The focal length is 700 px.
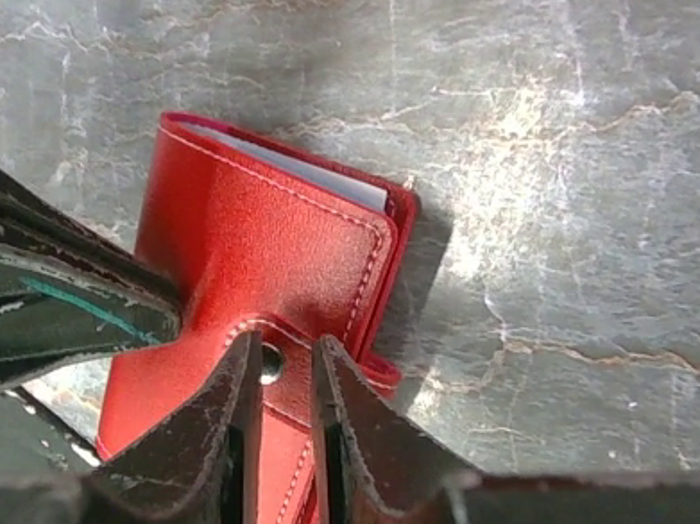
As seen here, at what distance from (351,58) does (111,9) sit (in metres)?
0.088

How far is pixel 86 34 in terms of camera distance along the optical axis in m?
0.217

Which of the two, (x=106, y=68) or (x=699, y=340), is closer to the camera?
(x=699, y=340)

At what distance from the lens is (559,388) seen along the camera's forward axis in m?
0.154

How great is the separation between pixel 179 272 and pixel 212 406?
87 millimetres

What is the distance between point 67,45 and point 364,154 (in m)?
0.116

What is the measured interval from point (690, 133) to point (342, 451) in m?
0.095

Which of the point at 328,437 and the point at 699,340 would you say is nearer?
the point at 328,437

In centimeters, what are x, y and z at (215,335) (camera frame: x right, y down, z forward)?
(-3.5, 1.9, 17.8)

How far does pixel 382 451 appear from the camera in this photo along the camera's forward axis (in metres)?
0.086

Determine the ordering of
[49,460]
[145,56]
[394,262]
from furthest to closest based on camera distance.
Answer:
[49,460]
[145,56]
[394,262]

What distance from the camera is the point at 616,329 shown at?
0.483 feet

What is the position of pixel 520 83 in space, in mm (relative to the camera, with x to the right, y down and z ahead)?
(36, -38, 152)

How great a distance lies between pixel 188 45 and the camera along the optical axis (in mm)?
196

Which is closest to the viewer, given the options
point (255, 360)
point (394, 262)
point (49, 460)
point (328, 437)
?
point (328, 437)

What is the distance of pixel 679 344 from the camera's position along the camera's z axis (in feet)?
0.466

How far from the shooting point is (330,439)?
9.3 centimetres

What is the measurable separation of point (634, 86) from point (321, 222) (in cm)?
6.9

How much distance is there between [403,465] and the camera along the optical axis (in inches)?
3.20

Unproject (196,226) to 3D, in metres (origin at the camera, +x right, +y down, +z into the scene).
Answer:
(-0.040, -0.009, 0.178)

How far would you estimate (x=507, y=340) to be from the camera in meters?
0.159

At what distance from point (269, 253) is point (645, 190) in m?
0.081

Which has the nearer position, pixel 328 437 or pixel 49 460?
pixel 328 437
